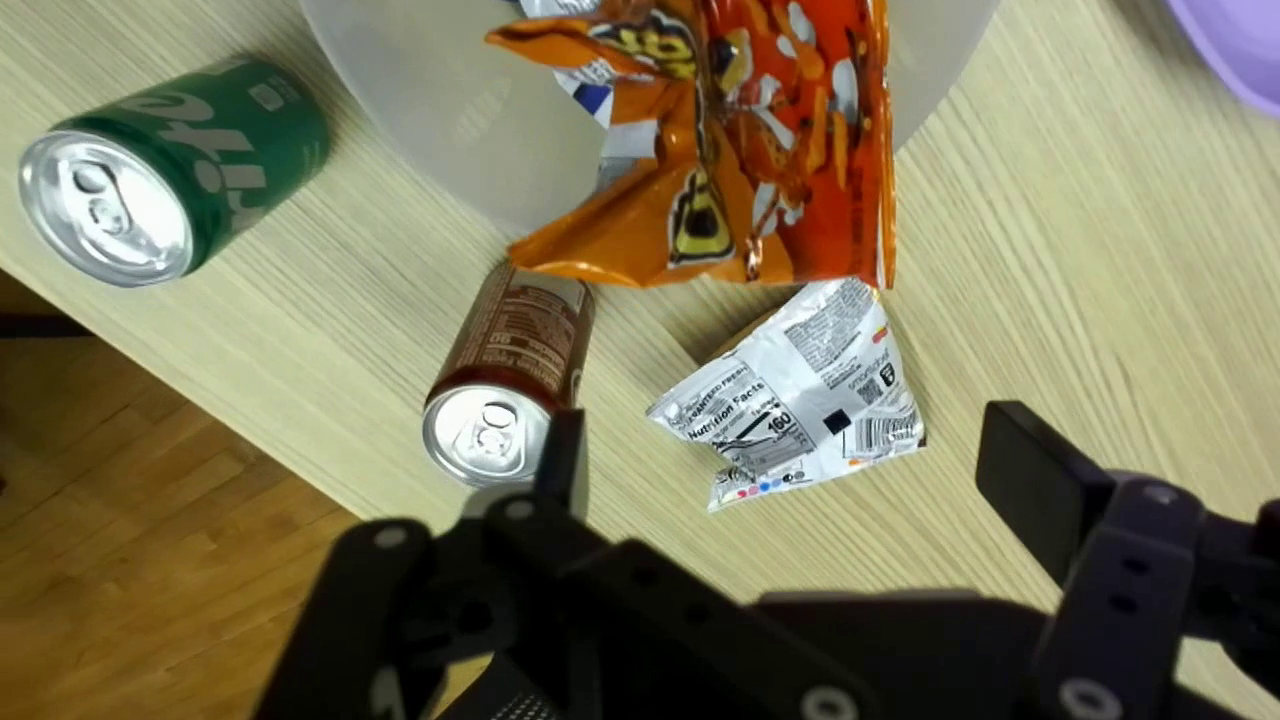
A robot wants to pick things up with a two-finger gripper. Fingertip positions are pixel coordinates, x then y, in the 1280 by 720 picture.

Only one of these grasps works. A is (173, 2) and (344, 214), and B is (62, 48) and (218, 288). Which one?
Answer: B

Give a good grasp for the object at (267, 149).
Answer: [[72, 73], [247, 267]]

